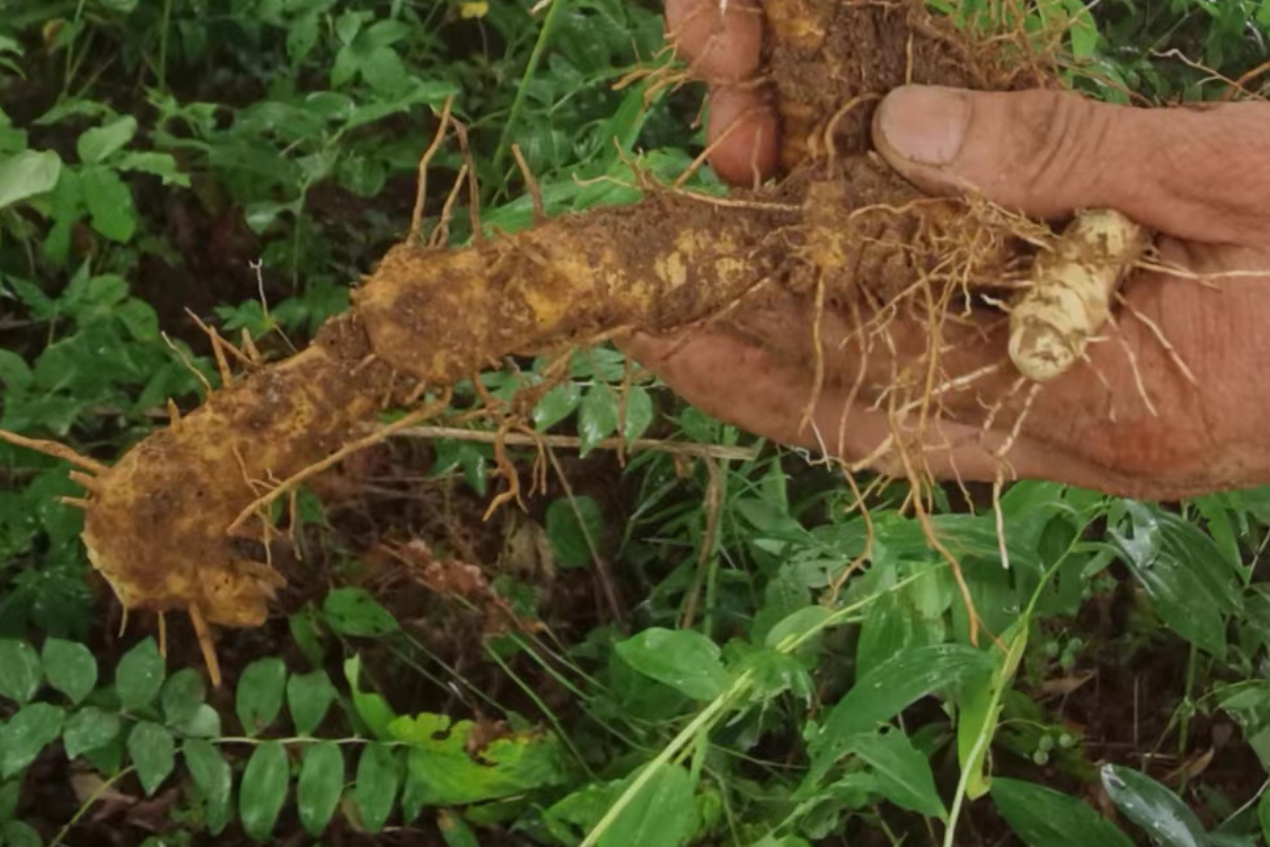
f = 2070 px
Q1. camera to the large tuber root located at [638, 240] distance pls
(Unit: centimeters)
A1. around 32.4 cm

